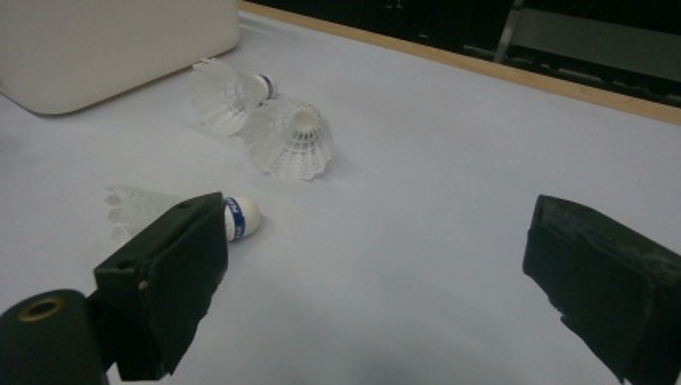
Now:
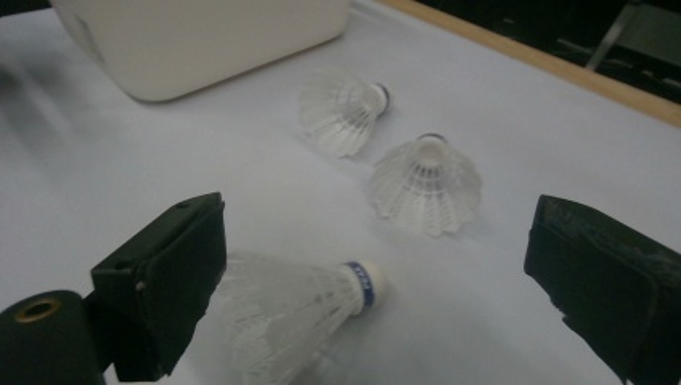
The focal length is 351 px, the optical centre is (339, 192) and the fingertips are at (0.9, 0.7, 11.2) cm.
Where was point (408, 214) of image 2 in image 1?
[288, 168]
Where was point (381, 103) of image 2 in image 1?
[264, 89]
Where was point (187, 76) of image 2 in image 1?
[87, 88]
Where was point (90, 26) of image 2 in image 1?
out of view
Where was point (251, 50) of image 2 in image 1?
[148, 62]
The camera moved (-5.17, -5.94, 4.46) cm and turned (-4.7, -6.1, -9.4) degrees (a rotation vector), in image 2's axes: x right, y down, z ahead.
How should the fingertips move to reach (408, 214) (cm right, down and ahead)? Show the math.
Same point in image 1: (288, 168)
Lens distortion: small
Corrected for the turn = (288, 168) rotated by (4.7, 6.1, 9.4) degrees = (332, 134)
Parallax in y = 134 - 214 = -80 px
Pixels from centre = 134 - 192 = -58 px
Depth = (focal length * move down - pixels from centre * move ahead) / parallax = (351 * (-5.94) - (-58) * 4.46) / (-80) = (-2084.94 - (-258.68)) / (-80) = -1826.26 / (-80) = 22.8 cm
Right of the camera = (x - centre x) * depth / focal length = (408 - 339) * 22.8 / 351 = 4.5 cm
Down from the camera = (y - centre y) * depth / focal length = (214 - 192) * 22.8 / 351 = 1.4 cm
Offset = (right, down, depth) - fingertips = (4.5, 1.4, 22.8) - (0.9, 0.7, 11.2) = (3.6, 0.7, 11.6) cm
Between the fingers? no
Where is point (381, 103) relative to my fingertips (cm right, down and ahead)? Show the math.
Same point in image 1: (264, 89)
Lens distortion: small
Corrected for the turn = (264, 89) rotated by (4.7, 6.1, 9.4) degrees = (321, 51)
Parallax in x = 321 - 381 = -60 px
Pixels from centre = 321 - 339 = -18 px
Depth = (focal length * move right - pixels from centre * move ahead) / parallax = (351 * (-5.17) - (-18) * 4.46) / (-60) = (-1814.67 - (-80.28)) / (-60) = -1734.39 / (-60) = 28.9 cm
Right of the camera = (x - centre x) * depth / focal length = (381 - 339) * 28.9 / 351 = 3.5 cm
Down from the camera = (y - centre y) * depth / focal length = (103 - 192) * 28.9 / 351 = -7.3 cm
Offset = (right, down, depth) - fingertips = (3.5, -7.3, 28.9) - (0.9, 0.7, 11.2) = (2.6, -8.0, 17.7) cm
Between the fingers? no
